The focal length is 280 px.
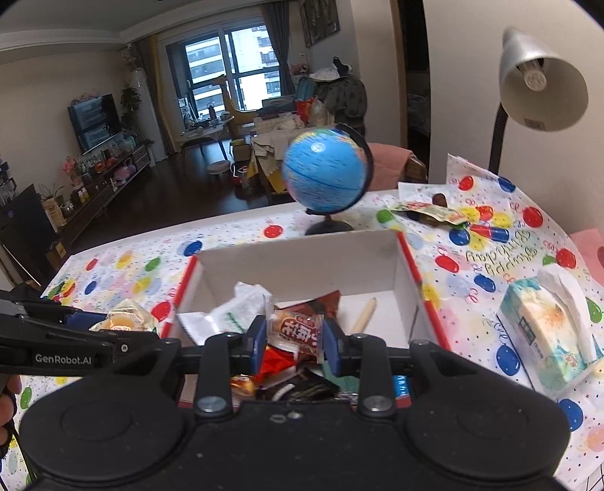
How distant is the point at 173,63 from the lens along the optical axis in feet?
11.820

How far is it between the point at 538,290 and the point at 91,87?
182.28 inches

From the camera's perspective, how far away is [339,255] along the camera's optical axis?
36.6cm

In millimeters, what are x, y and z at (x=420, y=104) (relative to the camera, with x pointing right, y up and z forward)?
(1651, 2048, 3104)

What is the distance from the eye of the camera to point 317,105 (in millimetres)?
1947

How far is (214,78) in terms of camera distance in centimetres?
392.3

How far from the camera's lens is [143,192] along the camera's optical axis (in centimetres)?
309.3

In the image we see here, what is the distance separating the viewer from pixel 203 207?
7.965ft

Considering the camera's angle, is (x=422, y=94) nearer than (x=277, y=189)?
No

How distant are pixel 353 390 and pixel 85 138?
4.023 m

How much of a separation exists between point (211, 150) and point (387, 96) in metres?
2.901

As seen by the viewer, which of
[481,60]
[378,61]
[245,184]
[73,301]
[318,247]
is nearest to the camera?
[318,247]

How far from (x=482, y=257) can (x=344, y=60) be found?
222.9 cm

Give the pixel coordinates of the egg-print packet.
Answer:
(124,318)

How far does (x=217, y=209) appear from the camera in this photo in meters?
2.350

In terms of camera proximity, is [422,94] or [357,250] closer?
[357,250]

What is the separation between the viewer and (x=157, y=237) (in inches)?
25.28

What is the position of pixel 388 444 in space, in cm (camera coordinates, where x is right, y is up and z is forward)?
(1.8, -3.6, 4.4)
